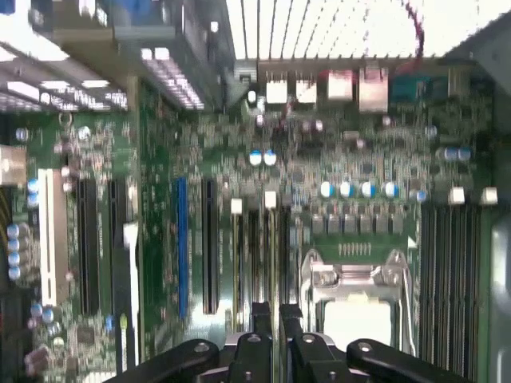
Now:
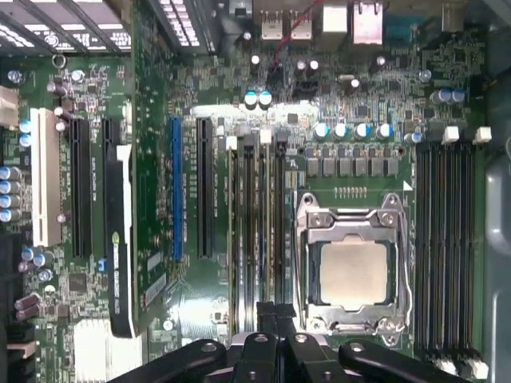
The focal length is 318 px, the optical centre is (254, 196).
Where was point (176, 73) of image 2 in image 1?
[180, 131]
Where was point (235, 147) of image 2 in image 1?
[240, 209]
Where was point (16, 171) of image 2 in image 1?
[24, 227]
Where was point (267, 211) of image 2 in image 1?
[272, 271]
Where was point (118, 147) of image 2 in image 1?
[124, 227]
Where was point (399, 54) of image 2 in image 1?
[405, 111]
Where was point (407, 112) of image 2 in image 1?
[412, 169]
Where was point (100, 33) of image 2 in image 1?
[105, 100]
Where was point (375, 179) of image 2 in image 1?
[380, 236]
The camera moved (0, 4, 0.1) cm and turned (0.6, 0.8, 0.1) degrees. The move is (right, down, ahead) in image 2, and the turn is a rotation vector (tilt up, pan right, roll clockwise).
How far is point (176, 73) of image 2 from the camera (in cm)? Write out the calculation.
Match in image 1: (180, 131)
Lens distortion: small
Corrected for the turn = (180, 131) rotated by (-0.6, -0.8, -0.1) degrees = (175, 134)
Disparity in y = 134 - 73 = 61 px
Pixels from centre = 134 - 196 = -62 px
Depth = (focal length * move down - pixels from centre * move ahead) / disparity = (318 * 4 - (-62) * 0.1) / 61 = (1272 - (-6.2)) / 61 = 1278.2 / 61 = 21.0 cm
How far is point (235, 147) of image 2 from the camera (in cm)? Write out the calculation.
Match in image 1: (240, 209)
Lens distortion: small
Corrected for the turn = (240, 209) rotated by (-0.6, -0.8, -0.1) degrees = (236, 212)
Disparity in y = 212 - 147 = 65 px
Pixels from centre = 212 - 196 = 16 px
Depth = (focal length * move down - pixels from centre * move ahead) / disparity = (318 * 4 - 16 * 0.1) / 65 = (1272 - 1.6) / 65 = 1270.4 / 65 = 19.5 cm
